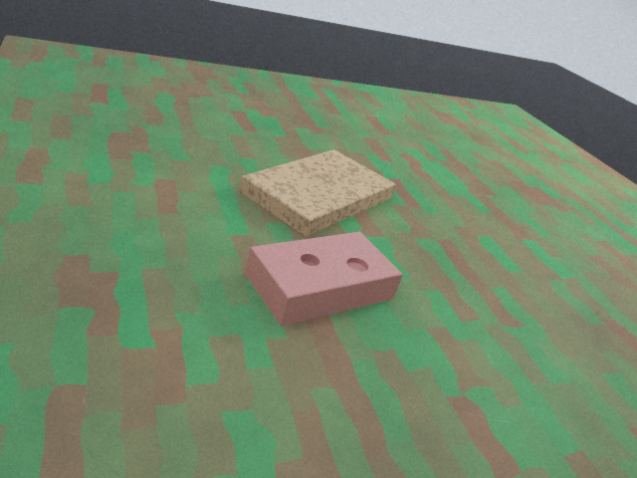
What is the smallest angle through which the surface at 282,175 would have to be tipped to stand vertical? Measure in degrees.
90 deg
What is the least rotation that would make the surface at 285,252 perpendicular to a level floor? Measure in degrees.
90 deg
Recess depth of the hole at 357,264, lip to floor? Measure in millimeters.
3 mm
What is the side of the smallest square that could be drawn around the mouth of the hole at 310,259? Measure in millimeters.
11 mm
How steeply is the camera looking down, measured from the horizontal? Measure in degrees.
32 deg
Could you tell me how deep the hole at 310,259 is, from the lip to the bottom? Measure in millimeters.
5 mm
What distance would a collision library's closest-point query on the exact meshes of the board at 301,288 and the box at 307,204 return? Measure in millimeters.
25 mm
